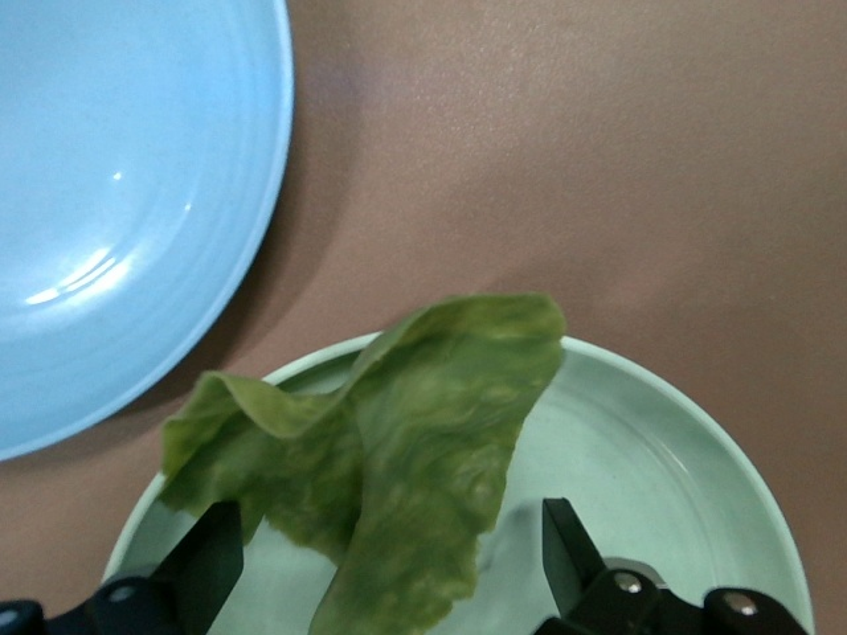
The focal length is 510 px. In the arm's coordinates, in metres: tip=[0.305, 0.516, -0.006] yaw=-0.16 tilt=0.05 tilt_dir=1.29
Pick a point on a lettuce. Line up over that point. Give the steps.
Lettuce: pixel (384, 450)
Going straight down, the gripper lands at: (392, 505)
Offset right in the image ≈ 0.000 m
Offset up in the image ≈ 0.029 m
Image right, in the arm's axes = (cos(yaw), sin(yaw)) = (cos(-0.16), sin(-0.16)) = (0.987, -0.159)
Image up, in the arm's axes = (-sin(yaw), cos(yaw)) = (0.159, 0.987)
Move = offset right * image right + offset up * image up = 0.000 * (0.987, -0.159) + 0.029 * (0.159, 0.987) = (0.005, 0.029) m
Target = tip + move = (0.305, 0.516) + (0.005, 0.029) = (0.310, 0.545) m
Distance to move = sqrt(0.005^2 + 0.029^2) = 0.029 m
Lined up before the move (within 0.02 m)? 0.029 >= 0.02, so no
